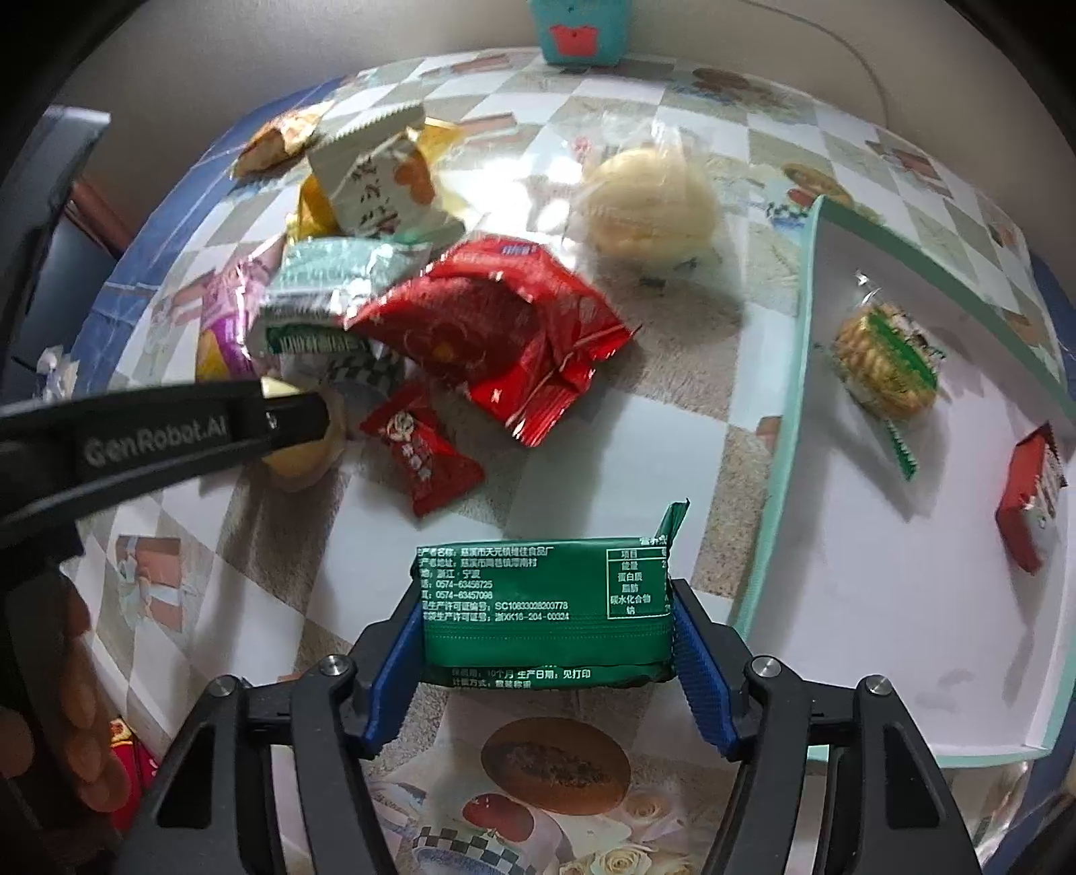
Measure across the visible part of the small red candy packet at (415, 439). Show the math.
True size ≈ 4.3 cm
Endpoints: (390, 398), (453, 499)
Apparent size = √((453 − 390)² + (499 − 398)²) = 119 px
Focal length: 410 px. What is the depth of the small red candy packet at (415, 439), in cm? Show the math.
Depth = focal length × true size / apparent size = 410 × 4.3 / 119 = 14.8 cm
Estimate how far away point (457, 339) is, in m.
0.131
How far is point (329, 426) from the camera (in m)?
0.149
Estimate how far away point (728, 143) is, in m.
0.184
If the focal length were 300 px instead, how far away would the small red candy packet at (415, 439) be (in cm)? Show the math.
Depth = focal length × true size / apparent size = 300 × 4.3 / 119 = 10.8 cm
